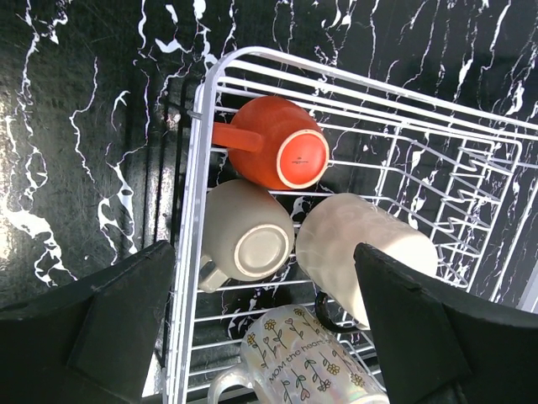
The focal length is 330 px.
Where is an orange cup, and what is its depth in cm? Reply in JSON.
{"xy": [277, 146], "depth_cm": 19.5}
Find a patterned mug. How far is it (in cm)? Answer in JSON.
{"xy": [294, 362], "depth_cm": 25.8}
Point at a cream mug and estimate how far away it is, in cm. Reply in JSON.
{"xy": [249, 235], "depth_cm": 20.9}
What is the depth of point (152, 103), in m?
0.229
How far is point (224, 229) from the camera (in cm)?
20.9
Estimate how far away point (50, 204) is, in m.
0.220
